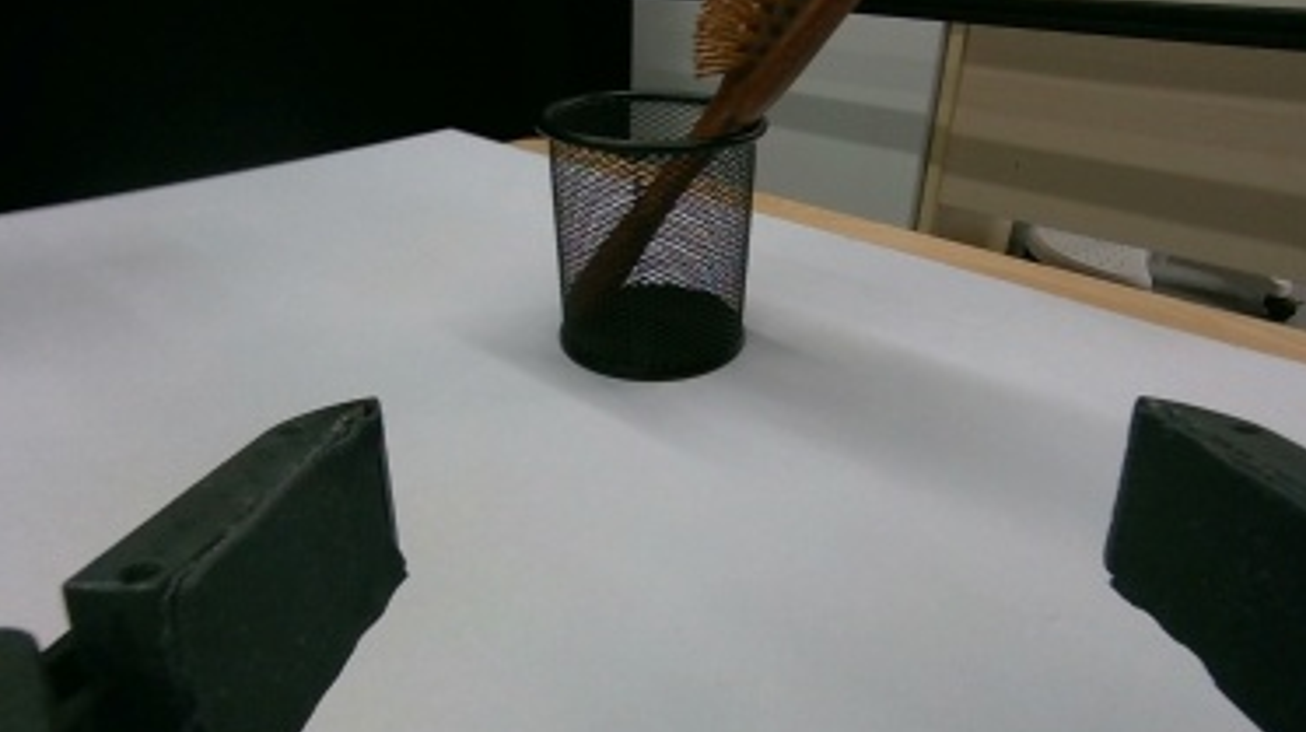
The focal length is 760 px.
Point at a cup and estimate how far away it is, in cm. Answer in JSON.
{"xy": [653, 187], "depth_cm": 27.0}
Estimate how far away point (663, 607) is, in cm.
20.7
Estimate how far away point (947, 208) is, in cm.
151.9
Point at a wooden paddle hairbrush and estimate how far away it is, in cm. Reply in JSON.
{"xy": [779, 1], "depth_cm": 24.6}
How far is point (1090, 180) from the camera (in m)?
1.306
